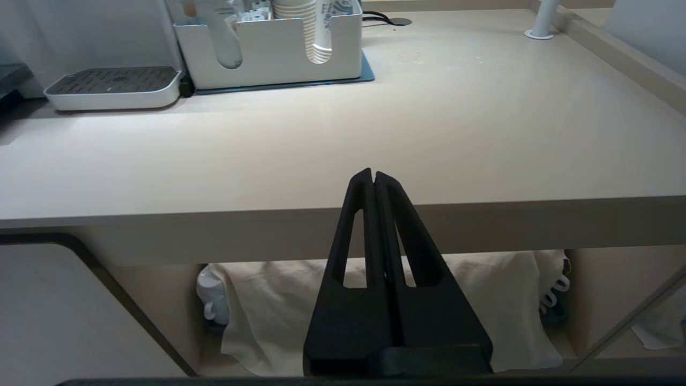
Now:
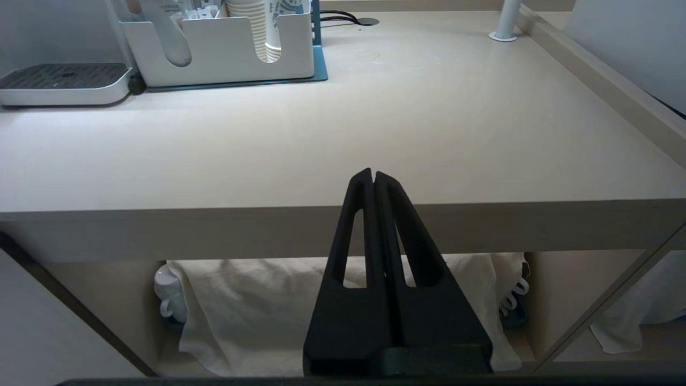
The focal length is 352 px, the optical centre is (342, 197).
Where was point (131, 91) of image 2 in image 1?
[181, 94]
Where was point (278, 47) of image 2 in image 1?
[329, 48]
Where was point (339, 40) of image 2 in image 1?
[377, 40]
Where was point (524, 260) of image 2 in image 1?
[565, 257]
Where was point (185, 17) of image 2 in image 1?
[239, 19]
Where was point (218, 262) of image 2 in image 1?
[261, 264]
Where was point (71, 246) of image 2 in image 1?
[139, 250]
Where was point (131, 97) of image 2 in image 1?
[181, 100]
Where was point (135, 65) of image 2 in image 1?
[185, 68]
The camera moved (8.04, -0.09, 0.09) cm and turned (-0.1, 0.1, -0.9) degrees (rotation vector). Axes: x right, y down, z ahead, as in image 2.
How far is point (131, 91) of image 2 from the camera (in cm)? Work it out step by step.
In image 1: (181, 94)
Lens distortion: small
Without the rotation = (181, 94) rotated by (0.1, -0.1, 0.9) degrees = (182, 91)
Disparity in x = 182 − 131 = 51 px
Pixels from centre = 182 − 342 = -160 px
Depth = (focal length × move right − pixels from centre × move ahead) ÷ disparity = (352 × 8.04 − (-160) × 0.09) ÷ 51 = (2830.08 − (-14.4)) ÷ 51 = 2844.48 ÷ 51 = 55.8 cm
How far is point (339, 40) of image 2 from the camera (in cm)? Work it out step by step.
In image 1: (377, 40)
Lens distortion: small
Without the rotation = (377, 40) rotated by (0.1, -0.1, 0.9) degrees = (379, 40)
Disparity in x = 379 − 339 = 40 px
Pixels from centre = 379 − 342 = 37 px
Depth = (focal length × move right − pixels from centre × move ahead) ÷ disparity = (352 × 8.04 − 37 × 0.09) ÷ 40 = (2830.08 − 3.33) ÷ 40 = 2826.75 ÷ 40 = 70.7 cm
